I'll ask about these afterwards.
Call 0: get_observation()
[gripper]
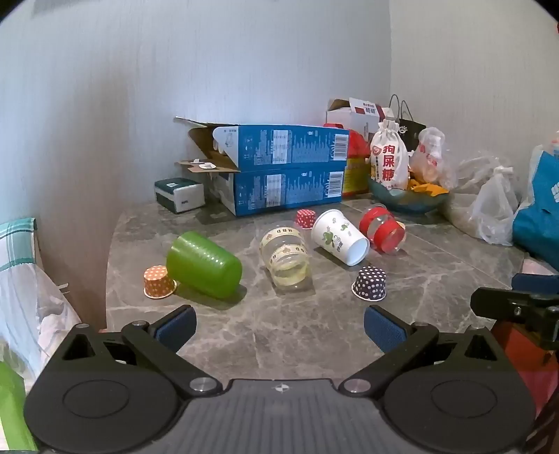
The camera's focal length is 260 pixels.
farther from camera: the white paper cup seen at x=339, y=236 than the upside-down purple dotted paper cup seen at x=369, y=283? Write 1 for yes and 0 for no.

1

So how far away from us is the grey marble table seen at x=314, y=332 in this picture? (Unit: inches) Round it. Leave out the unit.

11

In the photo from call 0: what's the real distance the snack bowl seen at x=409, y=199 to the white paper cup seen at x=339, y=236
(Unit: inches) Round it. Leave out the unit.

12

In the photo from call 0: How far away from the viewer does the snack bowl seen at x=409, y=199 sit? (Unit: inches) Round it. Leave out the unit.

23

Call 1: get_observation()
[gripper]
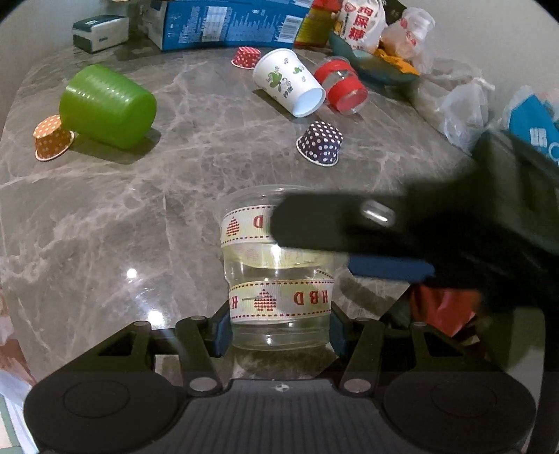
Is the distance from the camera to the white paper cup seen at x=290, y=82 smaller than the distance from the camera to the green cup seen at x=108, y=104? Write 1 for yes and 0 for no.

0

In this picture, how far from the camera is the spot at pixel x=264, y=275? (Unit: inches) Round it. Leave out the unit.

5

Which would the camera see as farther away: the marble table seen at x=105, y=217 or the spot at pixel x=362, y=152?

spot at pixel x=362, y=152

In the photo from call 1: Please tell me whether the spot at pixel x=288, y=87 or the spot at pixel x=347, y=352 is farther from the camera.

spot at pixel x=288, y=87

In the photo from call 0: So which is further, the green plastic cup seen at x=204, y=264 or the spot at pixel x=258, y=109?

spot at pixel x=258, y=109

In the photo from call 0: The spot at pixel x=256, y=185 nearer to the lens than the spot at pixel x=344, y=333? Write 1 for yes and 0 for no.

0

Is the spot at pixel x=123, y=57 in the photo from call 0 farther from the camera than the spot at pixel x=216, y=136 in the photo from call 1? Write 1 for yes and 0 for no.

1

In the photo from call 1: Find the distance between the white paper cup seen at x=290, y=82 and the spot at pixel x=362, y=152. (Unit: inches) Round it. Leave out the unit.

5

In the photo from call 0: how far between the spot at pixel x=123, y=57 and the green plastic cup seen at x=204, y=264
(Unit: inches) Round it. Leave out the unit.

25

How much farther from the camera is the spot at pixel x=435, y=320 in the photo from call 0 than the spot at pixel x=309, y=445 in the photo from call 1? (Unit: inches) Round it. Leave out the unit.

10

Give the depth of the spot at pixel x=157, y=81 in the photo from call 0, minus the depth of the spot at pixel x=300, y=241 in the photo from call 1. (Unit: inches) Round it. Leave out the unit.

18

